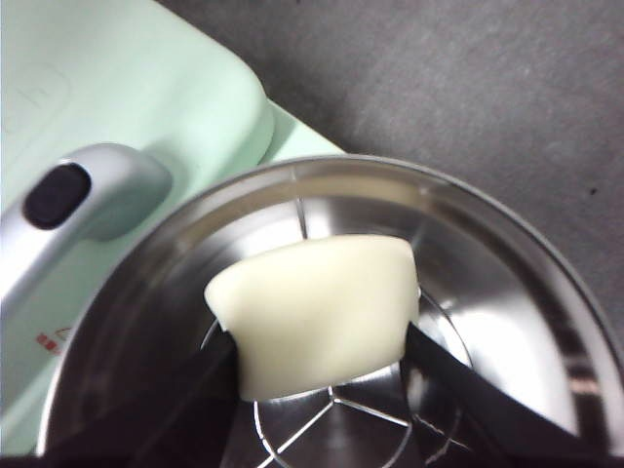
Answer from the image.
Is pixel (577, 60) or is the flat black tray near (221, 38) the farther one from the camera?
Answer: No flat black tray in view
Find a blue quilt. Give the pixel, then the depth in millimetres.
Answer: Not visible
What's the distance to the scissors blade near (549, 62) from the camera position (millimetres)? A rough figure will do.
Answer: No scissors blade in view
I need the depth offset of pixel (473, 68) relative to pixel (98, 256), please. Report lengths in millimetres. A rough figure will do.
Answer: 117
What distance is pixel (508, 439) from the camera at (millimetres)? A rough figure will do.
Answer: 69
Does this frame include the smooth loaf-shaped bun? Yes or no?
Answer: Yes
